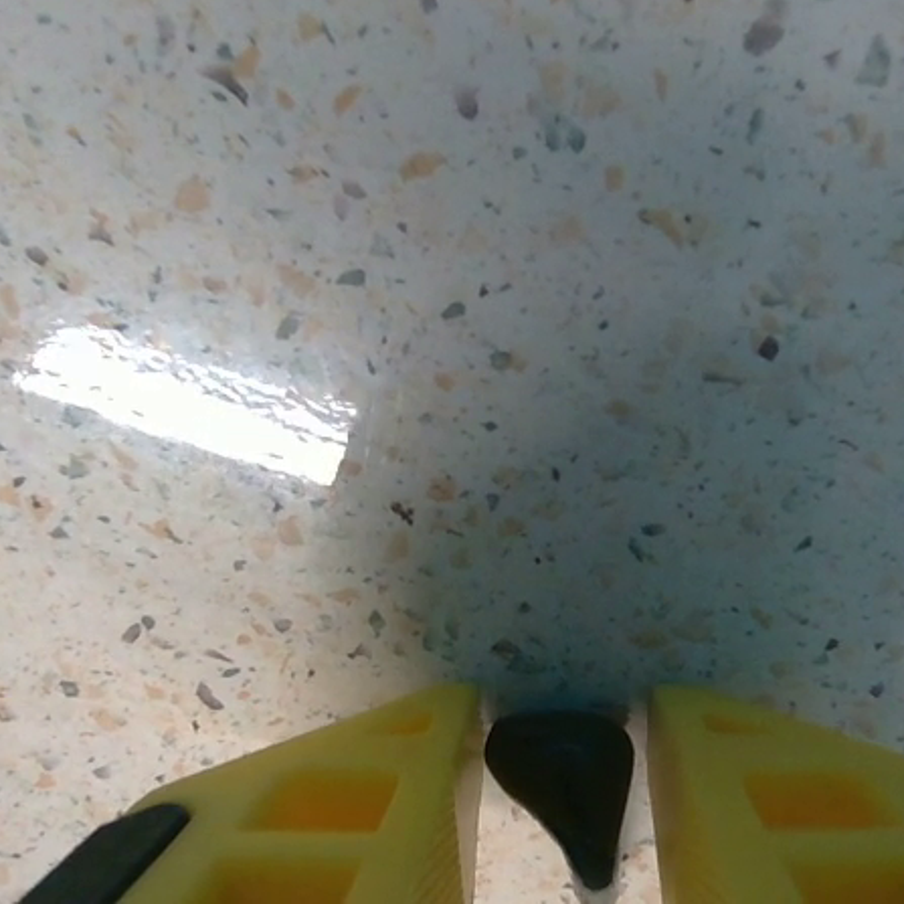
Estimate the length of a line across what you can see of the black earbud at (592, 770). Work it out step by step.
Real size ≈ 1.4 cm
Edge pixels: (534, 818), (629, 740)
Size in the image = √((629 - 534)² + (818 - 740)²) = 123 px
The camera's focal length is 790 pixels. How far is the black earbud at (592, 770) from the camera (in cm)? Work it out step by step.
Distance from the camera = focal length · real size / size in the image = 790 · 1.4 / 123 = 9.0 cm
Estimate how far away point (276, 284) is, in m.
0.075
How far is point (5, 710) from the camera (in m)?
0.096
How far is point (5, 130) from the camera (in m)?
0.071
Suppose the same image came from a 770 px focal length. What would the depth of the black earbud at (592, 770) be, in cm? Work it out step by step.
Distance from the camera = focal length · real size / size in the image = 770 · 1.4 / 123 = 8.8 cm
